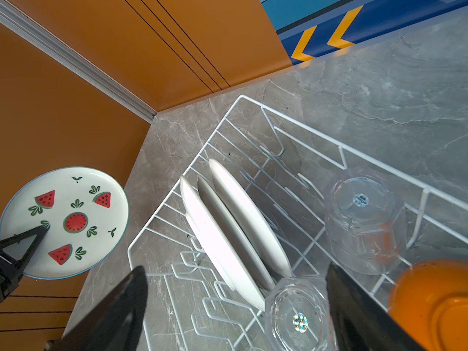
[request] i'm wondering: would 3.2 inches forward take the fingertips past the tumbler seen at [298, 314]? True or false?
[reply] True.
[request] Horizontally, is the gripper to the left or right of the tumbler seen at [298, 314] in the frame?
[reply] left
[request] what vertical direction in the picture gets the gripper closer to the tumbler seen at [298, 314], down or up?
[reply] down
